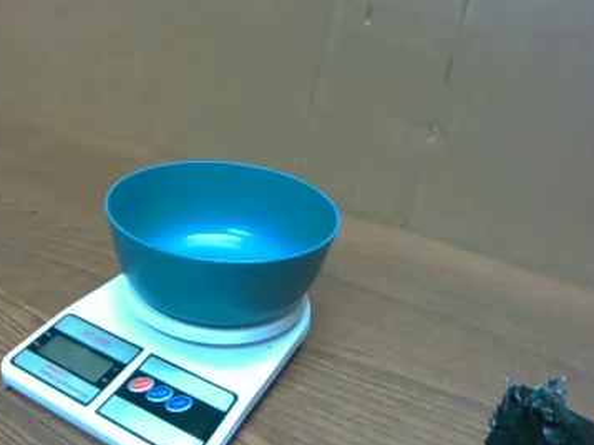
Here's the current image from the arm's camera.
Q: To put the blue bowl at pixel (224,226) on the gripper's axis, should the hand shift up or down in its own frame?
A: down
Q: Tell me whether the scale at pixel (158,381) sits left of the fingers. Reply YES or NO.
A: YES
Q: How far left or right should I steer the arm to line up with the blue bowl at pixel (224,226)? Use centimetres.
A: 1.2cm left
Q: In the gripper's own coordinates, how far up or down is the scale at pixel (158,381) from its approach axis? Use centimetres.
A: 16.3cm down
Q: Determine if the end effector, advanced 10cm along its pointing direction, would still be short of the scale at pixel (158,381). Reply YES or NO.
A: YES
